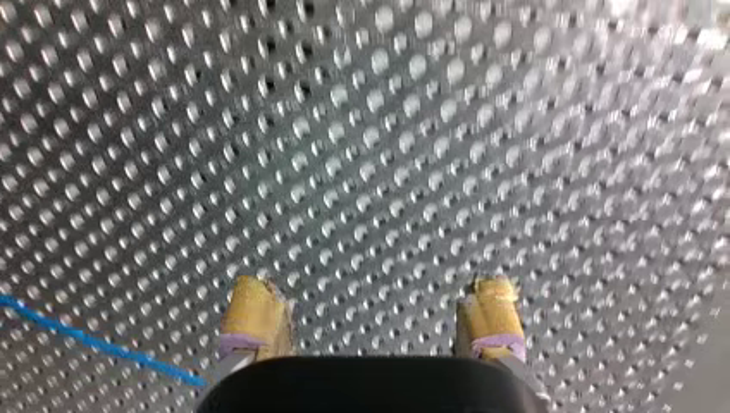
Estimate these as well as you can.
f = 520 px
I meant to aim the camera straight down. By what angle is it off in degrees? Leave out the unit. 25
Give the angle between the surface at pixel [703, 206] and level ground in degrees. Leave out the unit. 0
